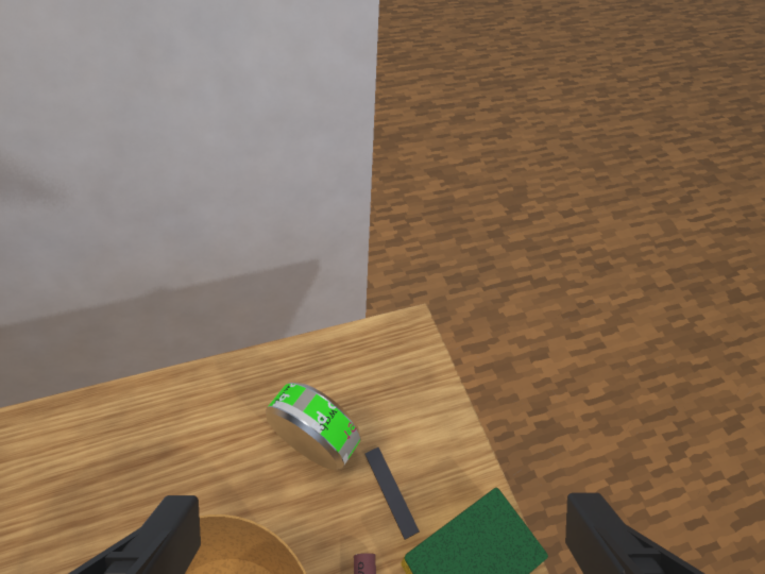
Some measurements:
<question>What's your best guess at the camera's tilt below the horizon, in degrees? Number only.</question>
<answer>53</answer>
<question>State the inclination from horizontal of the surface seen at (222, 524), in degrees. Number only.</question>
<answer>85</answer>
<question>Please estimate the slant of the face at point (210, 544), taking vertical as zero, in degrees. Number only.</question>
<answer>23</answer>
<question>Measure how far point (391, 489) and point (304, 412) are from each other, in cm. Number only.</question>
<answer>11.8</answer>
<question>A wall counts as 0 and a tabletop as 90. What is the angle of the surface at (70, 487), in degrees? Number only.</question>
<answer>90</answer>
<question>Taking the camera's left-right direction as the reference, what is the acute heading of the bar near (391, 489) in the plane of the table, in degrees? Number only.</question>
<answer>64</answer>
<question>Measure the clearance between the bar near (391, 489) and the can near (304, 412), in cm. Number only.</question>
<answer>1.8</answer>
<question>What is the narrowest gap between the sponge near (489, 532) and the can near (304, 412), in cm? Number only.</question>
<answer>8.5</answer>
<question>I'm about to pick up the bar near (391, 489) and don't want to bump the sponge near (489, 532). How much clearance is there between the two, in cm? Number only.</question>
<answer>1.0</answer>
